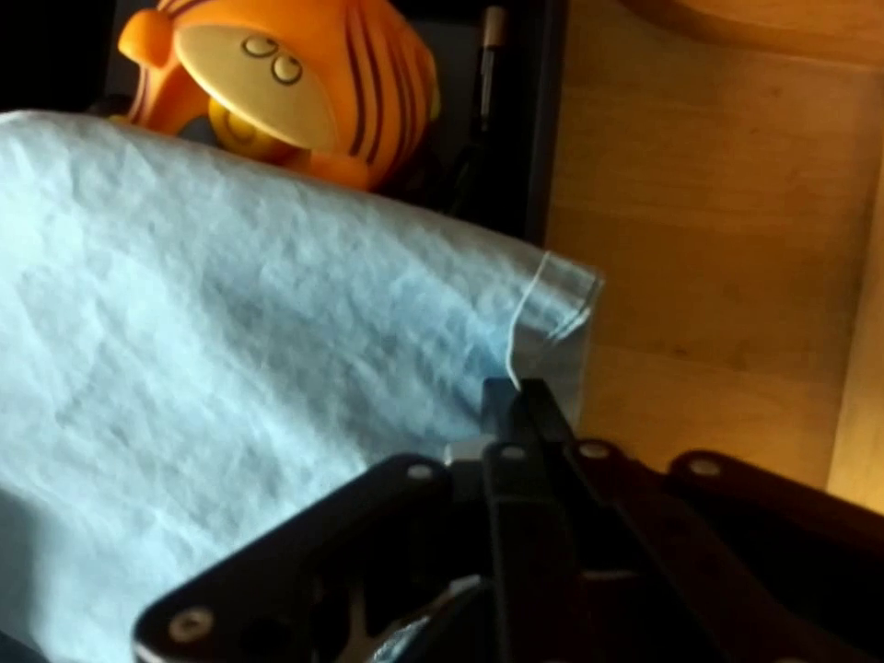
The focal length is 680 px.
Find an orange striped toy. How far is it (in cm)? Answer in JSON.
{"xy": [378, 82], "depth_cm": 17.3}
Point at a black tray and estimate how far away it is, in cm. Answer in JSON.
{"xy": [551, 100], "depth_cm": 18.3}
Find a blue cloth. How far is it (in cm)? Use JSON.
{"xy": [175, 351], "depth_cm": 16.2}
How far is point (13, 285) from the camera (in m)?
0.167
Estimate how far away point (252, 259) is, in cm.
15.3
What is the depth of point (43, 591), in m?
0.189
